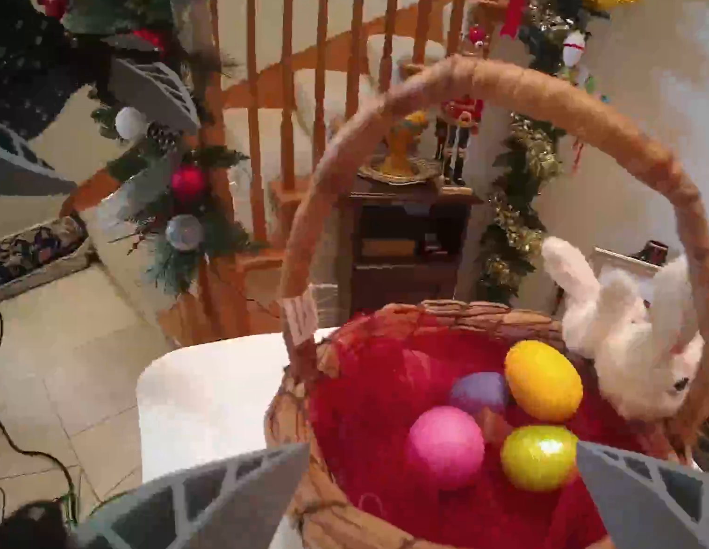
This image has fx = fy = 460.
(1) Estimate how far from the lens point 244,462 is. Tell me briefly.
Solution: Roughly 10 cm from the viewpoint.
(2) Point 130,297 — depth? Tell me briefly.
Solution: 182 cm.
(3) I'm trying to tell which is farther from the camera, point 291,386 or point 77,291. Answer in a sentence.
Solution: Point 77,291 sits farther back.
